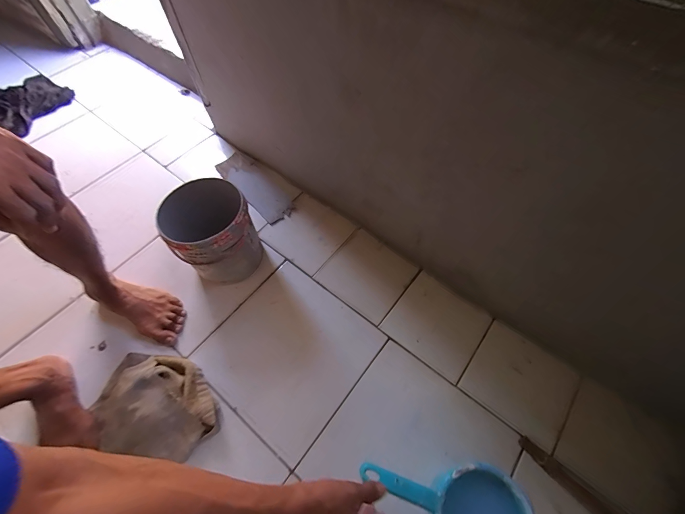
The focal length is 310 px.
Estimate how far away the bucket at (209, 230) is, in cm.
71.0
